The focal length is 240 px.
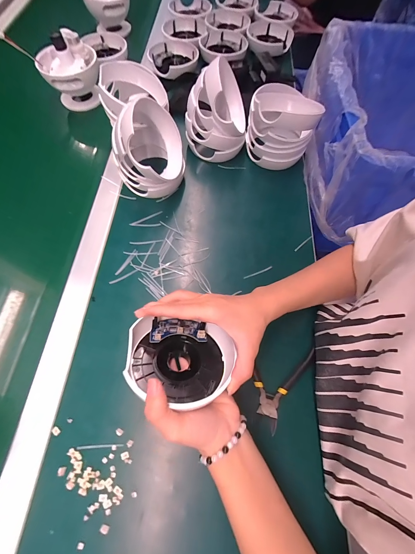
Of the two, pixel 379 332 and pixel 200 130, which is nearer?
pixel 379 332

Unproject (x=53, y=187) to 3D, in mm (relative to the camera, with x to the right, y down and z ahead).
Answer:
(-477, -277, 751)

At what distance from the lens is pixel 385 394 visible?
0.660 ft

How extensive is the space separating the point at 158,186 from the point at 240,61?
44.7cm

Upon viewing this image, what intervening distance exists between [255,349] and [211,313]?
0.058m

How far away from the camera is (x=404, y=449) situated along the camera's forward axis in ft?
0.575

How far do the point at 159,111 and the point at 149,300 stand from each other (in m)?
0.299

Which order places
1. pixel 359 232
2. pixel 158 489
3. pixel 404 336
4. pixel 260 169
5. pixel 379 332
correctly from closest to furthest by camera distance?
1. pixel 404 336
2. pixel 379 332
3. pixel 158 489
4. pixel 359 232
5. pixel 260 169

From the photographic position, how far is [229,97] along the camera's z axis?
1.506ft

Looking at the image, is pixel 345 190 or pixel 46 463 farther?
pixel 345 190

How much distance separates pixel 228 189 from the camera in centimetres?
45.2

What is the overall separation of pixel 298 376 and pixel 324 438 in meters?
0.069

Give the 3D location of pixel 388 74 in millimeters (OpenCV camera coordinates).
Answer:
(444, -494, 592)

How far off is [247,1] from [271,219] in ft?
2.417

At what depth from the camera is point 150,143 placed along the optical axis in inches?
17.91

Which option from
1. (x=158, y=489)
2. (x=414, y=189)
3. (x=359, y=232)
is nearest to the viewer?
(x=158, y=489)

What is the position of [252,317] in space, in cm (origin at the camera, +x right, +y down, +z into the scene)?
(4.8, 4.3, 25.8)

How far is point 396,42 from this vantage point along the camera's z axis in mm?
537

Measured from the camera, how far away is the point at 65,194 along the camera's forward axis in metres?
0.783

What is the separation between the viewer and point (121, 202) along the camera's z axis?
0.437m

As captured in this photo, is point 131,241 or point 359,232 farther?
point 131,241

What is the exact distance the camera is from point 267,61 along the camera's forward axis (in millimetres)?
501
